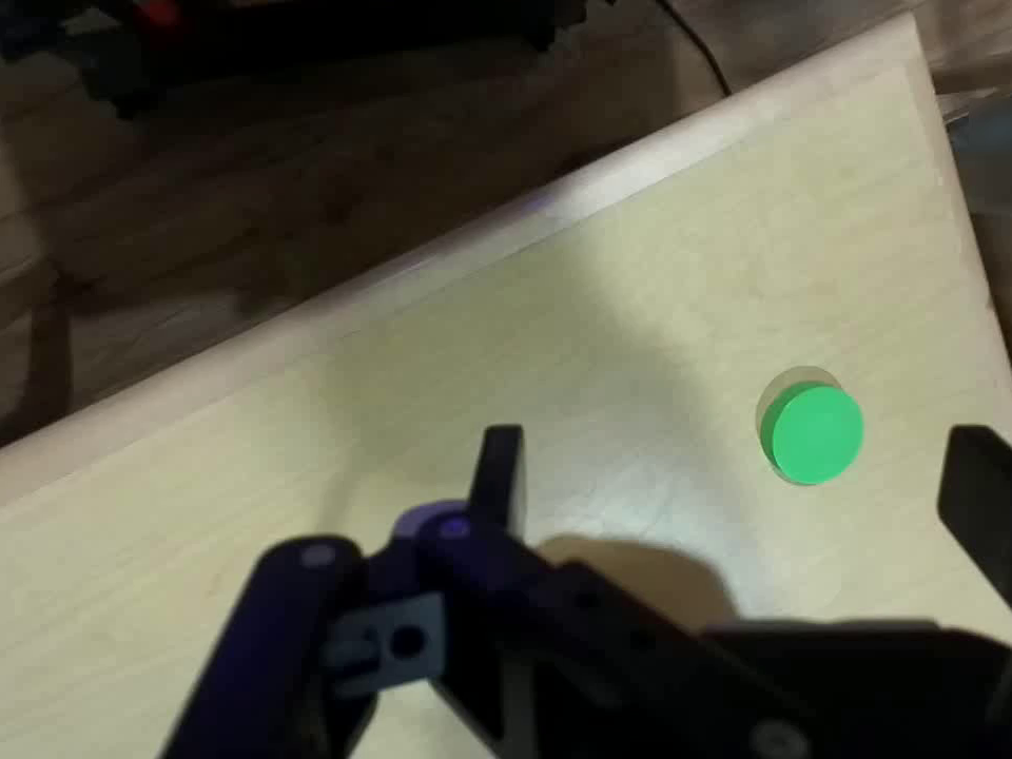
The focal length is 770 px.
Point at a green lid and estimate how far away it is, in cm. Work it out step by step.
Location: (817, 434)
Opposite edges: (777, 467), (849, 395)
Apparent span = sqrt((849 - 777)^2 + (467 - 395)^2) = 102 px
Actual span ≈ 6.9 cm
Distance from the camera = focal length * actual span / apparent span = 770 * 6.9 / 102 = 52.1 cm
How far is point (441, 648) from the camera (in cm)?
11.6
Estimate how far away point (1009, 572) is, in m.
0.136
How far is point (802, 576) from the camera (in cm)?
56.9
